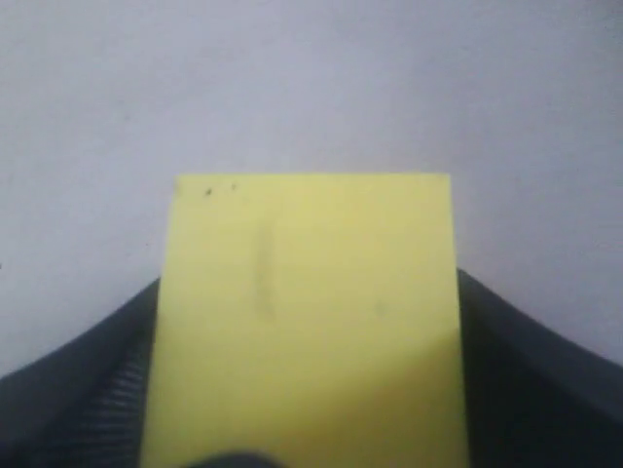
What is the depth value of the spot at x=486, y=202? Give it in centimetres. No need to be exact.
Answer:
16
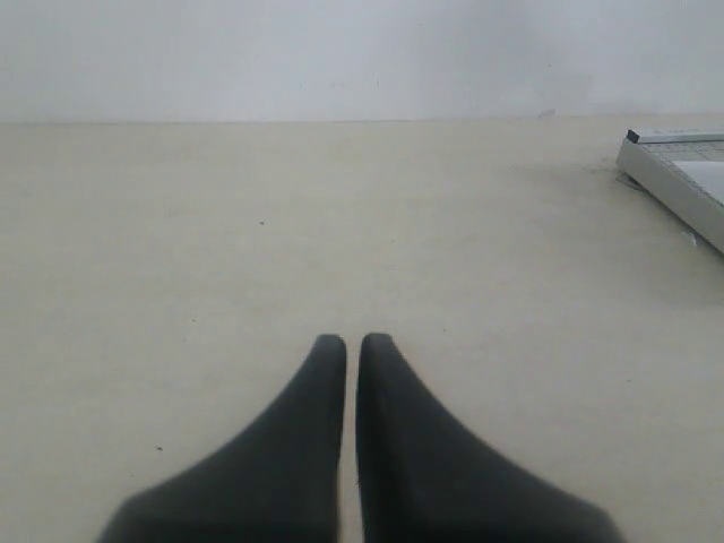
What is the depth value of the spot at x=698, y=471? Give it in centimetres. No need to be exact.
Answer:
30
